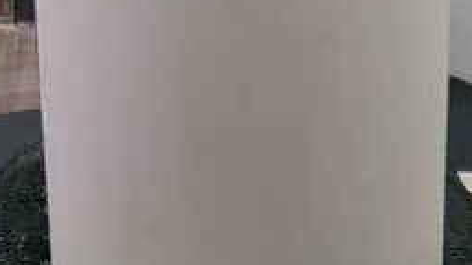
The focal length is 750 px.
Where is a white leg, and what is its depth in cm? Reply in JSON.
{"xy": [237, 142], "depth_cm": 5.4}
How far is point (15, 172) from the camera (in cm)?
8.1
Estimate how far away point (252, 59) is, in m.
0.054
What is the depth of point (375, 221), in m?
0.055
